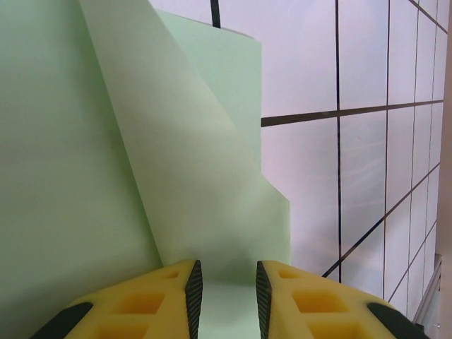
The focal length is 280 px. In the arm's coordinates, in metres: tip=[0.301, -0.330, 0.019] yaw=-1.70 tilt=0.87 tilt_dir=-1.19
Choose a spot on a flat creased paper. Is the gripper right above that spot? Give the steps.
Flat creased paper: at (106, 177)
Where the gripper would land: (205, 263)
Offset right in the picture ≈ -0.035 m
Offset up in the picture ≈ 0.034 m
Picture right, in the arm's axes = (cos(yaw), sin(yaw)) = (cos(-1.70), sin(-1.70)) = (-0.129, -0.992)
Picture up, in the arm's axes = (-sin(yaw), cos(yaw)) = (0.992, -0.129)
Move = offset right × picture right + offset up × picture up = -0.035 × (-0.129, -0.992) + 0.034 × (0.992, -0.129) = (0.038, 0.030) m
Target = tip + move = (0.301, -0.330) + (0.038, 0.030) = (0.339, -0.300) m
Length of the move = √(0.038² + 0.030²) = 0.048 m
Lined up (within 0.02 m)? 0.048 ≥ 0.02, so no
